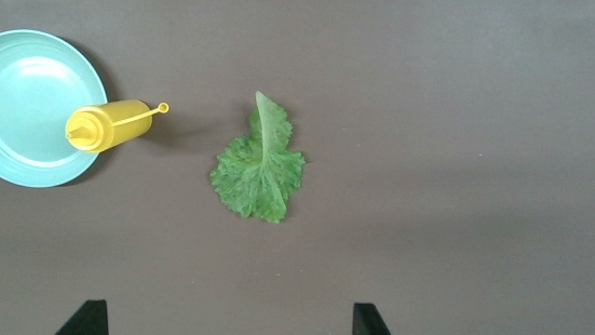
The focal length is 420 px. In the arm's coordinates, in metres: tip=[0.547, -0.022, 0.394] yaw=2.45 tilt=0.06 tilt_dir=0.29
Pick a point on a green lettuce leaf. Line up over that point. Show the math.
Green lettuce leaf: pixel (260, 170)
Going straight down, the gripper lands at: (259, 158)
Offset right in the picture: about 0.001 m
Offset up in the picture: about -0.015 m
Picture right, in the arm's axes = (cos(yaw), sin(yaw)) = (cos(2.45), sin(2.45)) = (-0.770, 0.638)
Picture up, in the arm's axes = (-sin(yaw), cos(yaw)) = (-0.638, -0.770)
Move = offset right * picture right + offset up * picture up = 0.001 * (-0.770, 0.638) + (-0.015) * (-0.638, -0.770) = (0.009, 0.012) m
Target = tip + move = (0.547, -0.022) + (0.009, 0.012) = (0.556, -0.010) m
Distance to move = sqrt(0.009^2 + 0.012^2) = 0.015 m
Lined up to begin with (within 0.02 m)? 0.015 < 0.02, so yes
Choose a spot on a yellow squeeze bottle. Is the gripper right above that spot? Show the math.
Yellow squeeze bottle: pixel (107, 126)
Going straight down, the gripper lands at: (259, 158)
Offset right in the picture: about -0.145 m
Offset up in the picture: about 0.054 m
Picture right, in the arm's axes = (cos(yaw), sin(yaw)) = (cos(2.45), sin(2.45)) = (-0.770, 0.638)
Picture up, in the arm's axes = (-sin(yaw), cos(yaw)) = (-0.638, -0.770)
Move = offset right * picture right + offset up * picture up = -0.145 * (-0.770, 0.638) + 0.054 * (-0.638, -0.770) = (0.077, -0.134) m
Target = tip + move = (0.547, -0.022) + (0.077, -0.134) = (0.624, -0.156) m
Distance to move = sqrt(0.077^2 + (-0.134)^2) = 0.155 m
Lined up (within 0.02 m)? 0.155 >= 0.02, so no
